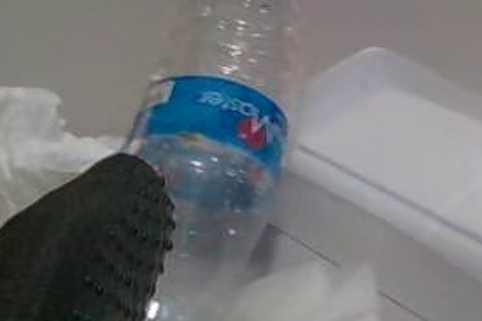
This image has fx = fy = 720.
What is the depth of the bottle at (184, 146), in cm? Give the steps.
Physical size ≈ 5.0 cm
Edges: (132, 133), (278, 170)
Size in the image = √((278 − 132)² + (170 − 133)²) = 151 px
Distance from the camera = focal length × physical size / size in the image = 720 × 5.0 / 151 = 23.8 cm
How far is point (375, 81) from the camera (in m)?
0.31
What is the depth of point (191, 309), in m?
0.22
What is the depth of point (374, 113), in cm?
29.1
